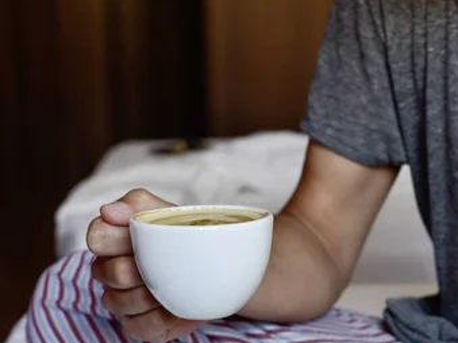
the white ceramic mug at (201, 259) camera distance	111.1 centimeters
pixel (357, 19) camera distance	155.1 centimeters
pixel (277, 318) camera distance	148.3 centimeters
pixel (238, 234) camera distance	111.2 centimeters
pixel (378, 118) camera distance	154.5 centimeters
